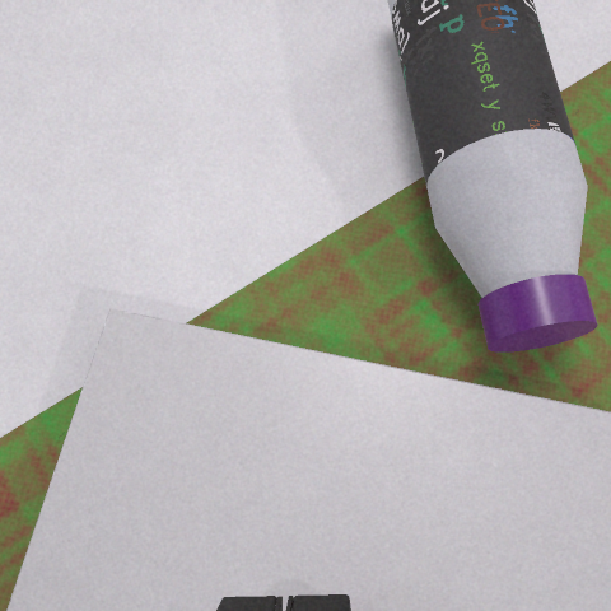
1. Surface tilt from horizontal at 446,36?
approximately 32 degrees
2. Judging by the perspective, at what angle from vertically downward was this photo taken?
approximately 18 degrees
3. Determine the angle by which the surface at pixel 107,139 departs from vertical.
approximately 90 degrees
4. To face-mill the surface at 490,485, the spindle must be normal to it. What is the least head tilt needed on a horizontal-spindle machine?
approximately 90 degrees
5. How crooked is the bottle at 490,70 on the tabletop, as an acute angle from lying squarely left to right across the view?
approximately 82 degrees
